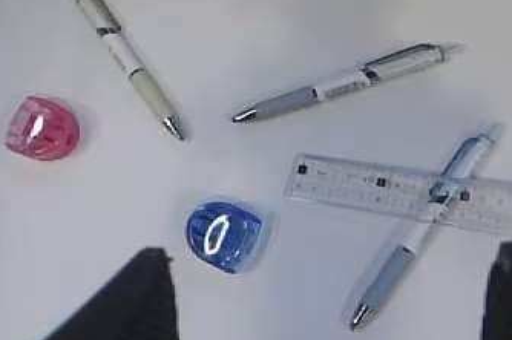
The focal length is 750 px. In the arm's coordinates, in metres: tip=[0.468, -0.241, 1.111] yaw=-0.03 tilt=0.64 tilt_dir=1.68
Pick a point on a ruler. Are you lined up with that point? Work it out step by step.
Ruler: pixel (423, 189)
Spot straight below the gripper: (374, 267)
Offset right in the image ≈ 0.031 m
Offset up in the image ≈ 0.045 m
Image right, in the arm's axes = (cos(yaw), sin(yaw)) = (cos(-0.03), sin(-0.03)) = (1.000, -0.030)
Image up, in the arm's axes = (-sin(yaw), cos(yaw)) = (0.030, 1.000)
Move = offset right · image right + offset up · image up = 0.031 · (1.000, -0.030) + 0.045 · (0.030, 1.000) = (0.032, 0.044) m
Target = tip + move = (0.468, -0.241) + (0.032, 0.044) = (0.500, -0.197) m
Distance to move = √(0.032² + 0.044²) = 0.054 m
Lined up (within 0.02 m)? 0.054 ≥ 0.02, so no
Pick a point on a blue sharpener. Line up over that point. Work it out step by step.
Blue sharpener: pixel (226, 236)
Spot straight below the gripper: (374, 267)
Offset right in the image ≈ -0.086 m
Offset up in the image ≈ 0.018 m
Image right, in the arm's axes = (cos(yaw), sin(yaw)) = (cos(-0.03), sin(-0.03)) = (1.000, -0.030)
Image up, in the arm's axes = (-sin(yaw), cos(yaw)) = (0.030, 1.000)
Move = offset right · image right + offset up · image up = -0.086 · (1.000, -0.030) + 0.018 · (0.030, 1.000) = (-0.085, 0.021) m
Target = tip + move = (0.468, -0.241) + (-0.085, 0.021) = (0.383, -0.220) m
Distance to move = √((-0.085)² + 0.021²) = 0.088 m
Lined up already (within 0.02 m)? 0.088 ≥ 0.02, so no
